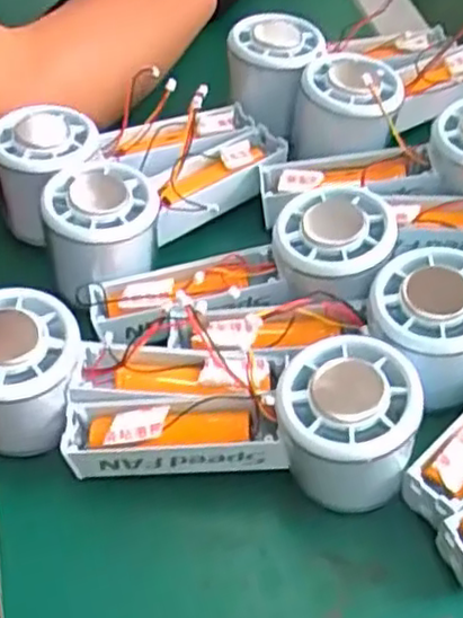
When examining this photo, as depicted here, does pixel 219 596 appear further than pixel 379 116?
No

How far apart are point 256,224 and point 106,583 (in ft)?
0.718

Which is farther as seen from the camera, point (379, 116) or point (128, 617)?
point (379, 116)

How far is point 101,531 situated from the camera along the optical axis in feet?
1.121

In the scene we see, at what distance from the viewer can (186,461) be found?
0.325 metres

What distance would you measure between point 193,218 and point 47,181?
7.9cm

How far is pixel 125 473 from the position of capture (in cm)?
33.3

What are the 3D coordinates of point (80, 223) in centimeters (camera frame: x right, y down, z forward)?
(-7.3, -4.0, 36.5)

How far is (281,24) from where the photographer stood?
1.509ft

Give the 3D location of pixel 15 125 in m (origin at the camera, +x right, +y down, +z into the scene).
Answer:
(-0.116, -0.098, 0.413)

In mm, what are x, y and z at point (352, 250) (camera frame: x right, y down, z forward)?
(55, -26, 348)

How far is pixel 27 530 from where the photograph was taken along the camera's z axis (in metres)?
0.344

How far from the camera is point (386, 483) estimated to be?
313 mm

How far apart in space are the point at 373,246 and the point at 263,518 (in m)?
0.133

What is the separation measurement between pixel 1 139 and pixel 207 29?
0.234 metres

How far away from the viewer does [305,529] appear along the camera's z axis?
0.327 m

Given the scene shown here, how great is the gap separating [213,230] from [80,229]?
0.099 meters

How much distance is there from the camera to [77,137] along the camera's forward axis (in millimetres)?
406

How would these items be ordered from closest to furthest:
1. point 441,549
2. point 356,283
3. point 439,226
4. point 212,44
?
point 441,549 → point 356,283 → point 439,226 → point 212,44

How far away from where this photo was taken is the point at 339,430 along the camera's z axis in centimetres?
29.3

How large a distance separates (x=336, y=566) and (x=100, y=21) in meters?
0.362

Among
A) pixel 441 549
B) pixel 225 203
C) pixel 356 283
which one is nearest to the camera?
pixel 441 549

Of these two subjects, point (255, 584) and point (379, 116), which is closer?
point (255, 584)
